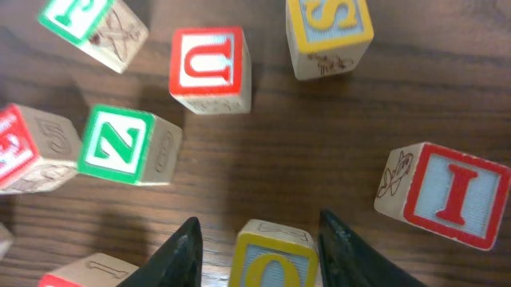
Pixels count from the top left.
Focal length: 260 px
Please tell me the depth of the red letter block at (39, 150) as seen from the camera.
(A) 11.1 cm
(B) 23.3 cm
A

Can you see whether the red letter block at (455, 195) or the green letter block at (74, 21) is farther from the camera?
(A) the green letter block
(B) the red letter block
A

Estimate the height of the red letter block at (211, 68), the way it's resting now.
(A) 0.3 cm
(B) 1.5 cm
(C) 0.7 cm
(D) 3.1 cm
D

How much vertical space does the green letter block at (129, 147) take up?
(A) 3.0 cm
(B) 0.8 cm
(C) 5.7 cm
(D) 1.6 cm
A

